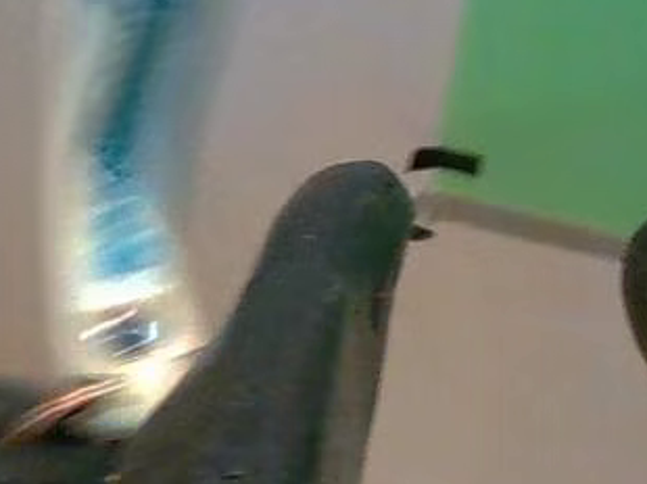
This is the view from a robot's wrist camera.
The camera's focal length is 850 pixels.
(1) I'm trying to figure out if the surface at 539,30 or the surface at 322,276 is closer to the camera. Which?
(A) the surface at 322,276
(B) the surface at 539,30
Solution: A
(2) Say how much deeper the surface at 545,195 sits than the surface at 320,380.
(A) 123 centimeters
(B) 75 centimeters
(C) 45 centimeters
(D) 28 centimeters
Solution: C
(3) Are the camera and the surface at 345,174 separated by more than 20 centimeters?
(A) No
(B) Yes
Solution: A
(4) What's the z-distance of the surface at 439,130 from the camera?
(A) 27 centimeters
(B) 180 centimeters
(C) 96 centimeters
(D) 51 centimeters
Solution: D
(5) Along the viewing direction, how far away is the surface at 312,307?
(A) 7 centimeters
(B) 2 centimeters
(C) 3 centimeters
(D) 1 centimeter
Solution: A
